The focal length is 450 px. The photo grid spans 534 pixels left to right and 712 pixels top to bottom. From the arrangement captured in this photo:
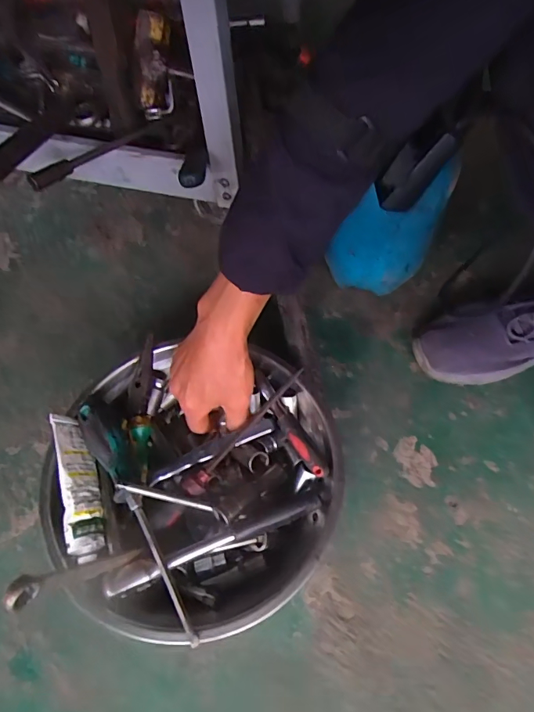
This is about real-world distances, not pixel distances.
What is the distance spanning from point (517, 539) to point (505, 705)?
0.456 ft

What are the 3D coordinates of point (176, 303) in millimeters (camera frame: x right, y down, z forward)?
(-119, -69, 596)

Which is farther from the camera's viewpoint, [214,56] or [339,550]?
[339,550]

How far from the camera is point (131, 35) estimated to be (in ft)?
1.871

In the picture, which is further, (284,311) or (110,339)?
(110,339)

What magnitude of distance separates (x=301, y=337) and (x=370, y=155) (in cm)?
23.4

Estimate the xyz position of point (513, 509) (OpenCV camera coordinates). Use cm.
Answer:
(25.2, 15.7, 46.2)

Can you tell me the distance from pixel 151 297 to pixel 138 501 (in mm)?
290

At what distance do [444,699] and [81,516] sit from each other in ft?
1.150

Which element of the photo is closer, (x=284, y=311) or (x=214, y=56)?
(x=214, y=56)

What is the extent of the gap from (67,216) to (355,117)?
1.774ft

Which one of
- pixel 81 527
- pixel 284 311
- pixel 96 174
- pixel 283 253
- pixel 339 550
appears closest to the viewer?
pixel 283 253

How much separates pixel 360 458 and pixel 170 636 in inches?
9.47

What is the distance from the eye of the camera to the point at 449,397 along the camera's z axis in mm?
527

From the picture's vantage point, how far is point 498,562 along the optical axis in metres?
0.435

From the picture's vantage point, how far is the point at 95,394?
45.2cm

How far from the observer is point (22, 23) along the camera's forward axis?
649 millimetres

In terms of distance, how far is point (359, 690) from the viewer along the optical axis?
39.4cm

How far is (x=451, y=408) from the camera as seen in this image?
1.698ft

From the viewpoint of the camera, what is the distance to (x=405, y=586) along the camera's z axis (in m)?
0.429

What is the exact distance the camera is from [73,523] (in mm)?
385

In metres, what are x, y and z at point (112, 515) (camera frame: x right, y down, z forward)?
(-0.142, 0.146, 0.414)

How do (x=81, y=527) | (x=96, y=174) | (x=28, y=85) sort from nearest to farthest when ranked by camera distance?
(x=81, y=527)
(x=96, y=174)
(x=28, y=85)
